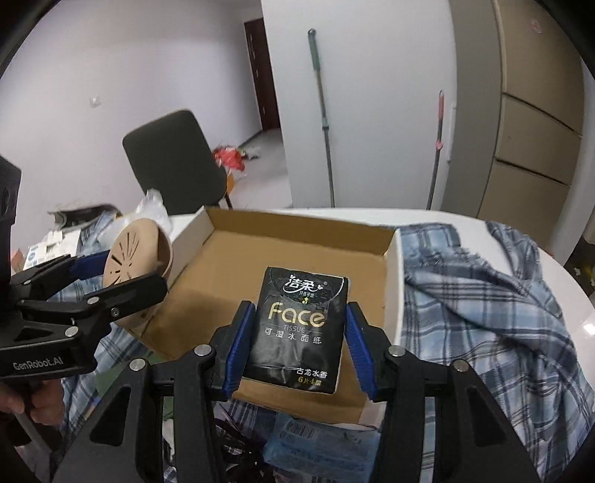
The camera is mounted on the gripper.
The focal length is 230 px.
Operator: 0.1 m: is the tissue pack near (299,327) wider than that?
[A] No
[B] Yes
Robot: A
Operator: Of the tissue pack near (299,327) and the open box near (298,238), which sits deeper in the scene?
[A] the tissue pack
[B] the open box
Robot: B
